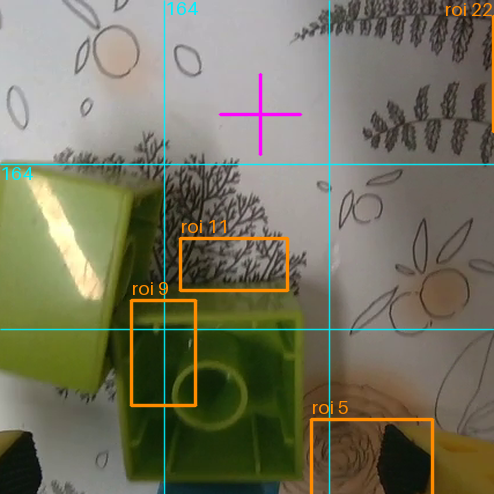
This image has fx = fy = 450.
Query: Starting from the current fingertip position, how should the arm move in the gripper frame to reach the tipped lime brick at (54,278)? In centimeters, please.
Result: left: 2.3cm / up: 4.4cm / back: 1.0cm
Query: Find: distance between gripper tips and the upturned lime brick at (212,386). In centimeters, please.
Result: 1.5cm
